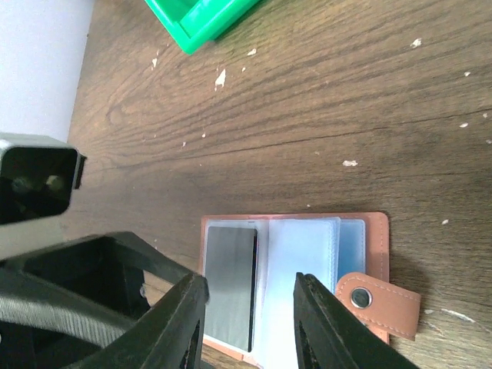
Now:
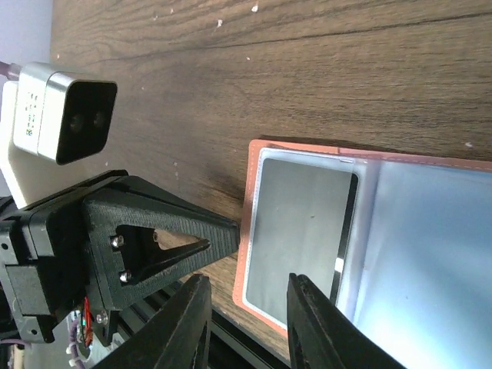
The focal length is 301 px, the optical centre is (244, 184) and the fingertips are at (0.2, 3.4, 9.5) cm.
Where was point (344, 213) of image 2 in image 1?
[252, 255]
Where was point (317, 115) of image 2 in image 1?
[239, 197]
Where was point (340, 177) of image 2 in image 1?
[248, 232]
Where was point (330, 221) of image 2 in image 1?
[245, 263]
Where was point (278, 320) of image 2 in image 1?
[229, 344]
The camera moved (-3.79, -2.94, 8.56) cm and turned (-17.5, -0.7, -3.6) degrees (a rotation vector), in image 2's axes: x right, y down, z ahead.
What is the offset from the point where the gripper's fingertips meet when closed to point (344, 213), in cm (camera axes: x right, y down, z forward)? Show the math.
Same point in image 1: (252, 255)
Lens distortion: small
Without the rotation = (252, 255) rotated by (17.5, 0.7, 3.6) degrees = (254, 162)
Shift in x = 254 − 344 = -90 px
Pixels from centre = 254 − 244 = 10 px
Depth = (focal length × move right − pixels from centre × move ahead) / shift = (301 × (-3.79) − 10 × 8.56) / (-90) = (-1140.79 − 85.6) / (-90) = -1226.39 / (-90) = 13.6 cm
Right of the camera = (x − centre x) × depth / focal length = (344 − 244) × 13.6 / 301 = 4.5 cm
Down from the camera = (y − centre y) × depth / focal length = (213 − 184) × 13.6 / 301 = 1.3 cm
Offset = (right, down, depth) − fingertips = (4.5, 1.3, 13.6) − (0.2, 3.4, 9.5) = (4.3, -2.1, 4.1) cm
Would the fingertips close on that exact spot? no
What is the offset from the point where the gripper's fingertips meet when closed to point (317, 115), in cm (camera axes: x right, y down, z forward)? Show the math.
Same point in image 1: (239, 197)
Lens distortion: small
Without the rotation = (239, 197) rotated by (17.5, 0.7, 3.6) degrees = (245, 103)
Shift in x = 245 − 317 = -72 px
Pixels from centre = 245 − 244 = 1 px
Depth = (focal length × move right − pixels from centre × move ahead) / shift = (301 × (-3.79) − 1 × 8.56) / (-72) = (-1140.79 − 8.56) / (-72) = -1149.35 / (-72) = 16.0 cm
Right of the camera = (x − centre x) × depth / focal length = (317 − 244) × 16.0 / 301 = 3.9 cm
Down from the camera = (y − centre y) × depth / focal length = (115 − 184) × 16.0 / 301 = -3.7 cm
Offset = (right, down, depth) − fingertips = (3.9, -3.7, 16.0) − (0.2, 3.4, 9.5) = (3.7, -7.1, 6.5) cm
Would the fingertips close on that exact spot? no
